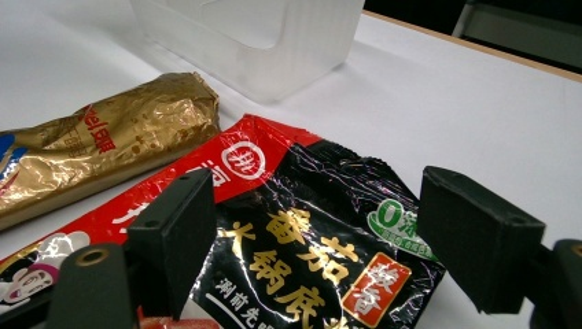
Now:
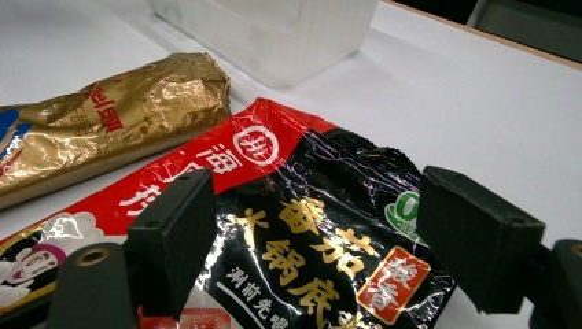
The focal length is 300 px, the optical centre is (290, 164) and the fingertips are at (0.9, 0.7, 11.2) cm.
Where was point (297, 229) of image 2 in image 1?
[283, 240]
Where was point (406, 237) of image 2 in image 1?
[388, 244]
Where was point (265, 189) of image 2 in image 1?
[253, 202]
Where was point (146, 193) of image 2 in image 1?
[137, 211]
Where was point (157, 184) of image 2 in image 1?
[148, 201]
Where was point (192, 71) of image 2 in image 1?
[182, 91]
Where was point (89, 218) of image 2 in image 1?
[84, 237]
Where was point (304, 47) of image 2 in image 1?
[290, 62]
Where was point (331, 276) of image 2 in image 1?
[316, 283]
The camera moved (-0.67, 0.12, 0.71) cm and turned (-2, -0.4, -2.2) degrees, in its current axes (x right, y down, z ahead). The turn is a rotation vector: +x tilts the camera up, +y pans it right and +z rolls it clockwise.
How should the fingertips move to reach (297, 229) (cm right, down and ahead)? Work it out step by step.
In image 1: (283, 240)
Lens distortion: small
Corrected for the turn = (283, 240) rotated by (2, 0.4, 2.2) degrees = (282, 229)
Parallax in x = 282 − 297 = -15 px
Pixels from centre = 282 − 290 = -8 px
Depth = (focal length × move right − pixels from centre × move ahead) / parallax = (300 × (-0.67) − (-8) × 0.71) / (-15) = (-201 − (-5.68)) / (-15) = -195.32 / (-15) = 13.0 cm
Right of the camera = (x − centre x) × depth / focal length = (297 − 290) × 13.0 / 300 = 0.3 cm
Down from the camera = (y − centre y) × depth / focal length = (229 − 164) × 13.0 / 300 = 2.8 cm
Offset = (right, down, depth) − fingertips = (0.3, 2.8, 13.0) − (0.9, 0.7, 11.2) = (-0.6, 2.1, 1.8) cm
Is that point where the fingertips would close? no
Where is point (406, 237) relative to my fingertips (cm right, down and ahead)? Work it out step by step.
In image 1: (388, 244)
Lens distortion: small
Corrected for the turn = (388, 244) rotated by (2, 0.4, 2.2) degrees = (387, 237)
Parallax in x = 387 − 406 = -19 px
Pixels from centre = 387 − 290 = 97 px
Depth = (focal length × move right − pixels from centre × move ahead) / parallax = (300 × (-0.67) − 97 × 0.71) / (-19) = (-201 − 68.87) / (-19) = -269.87 / (-19) = 14.2 cm
Right of the camera = (x − centre x) × depth / focal length = (406 − 290) × 14.2 / 300 = 5.5 cm
Down from the camera = (y − centre y) × depth / focal length = (237 − 164) × 14.2 / 300 = 3.5 cm
Offset = (right, down, depth) − fingertips = (5.5, 3.5, 14.2) − (0.9, 0.7, 11.2) = (4.6, 2.8, 3.0) cm
Is that point where the fingertips would close? no
